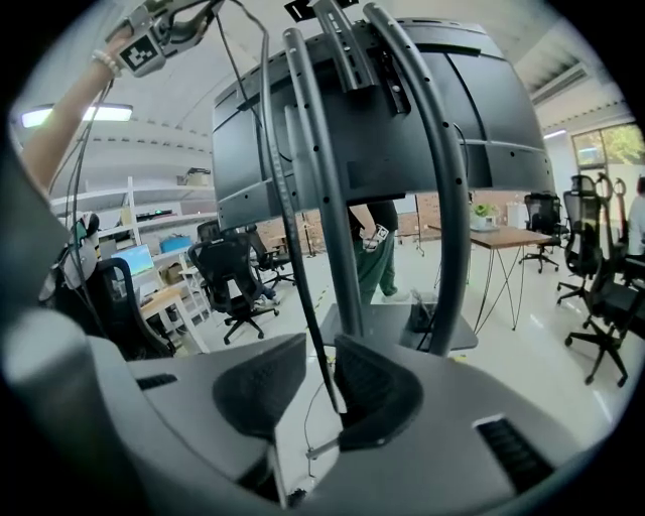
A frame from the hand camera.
Input: what depth is the surface at <244, 156> at
Output: Its depth is about 43.4 centimeters.
Input: Distance of the surface at <258, 152> from the lens?
Output: I'd estimate 41.0 centimeters.
Input: Along the optical axis, what's the offset from the surface at <449, 233> to the surface at <281, 292>?
Output: Around 209.4 centimeters deeper.
Input: Along the viewing direction, how far away is the surface at <423, 210>?
Output: Somewhere near 293.7 centimeters.
Input: Give the depth of the surface at <256, 289> relative to the camera.
Output: Looks like 138.9 centimeters.
Input: distance from camera to the surface at <377, 132>?
Output: Looks like 26.6 centimeters.
Input: The surface at <281, 292> is how far from the surface at <258, 152>?
Output: Best guess: 213.3 centimeters.
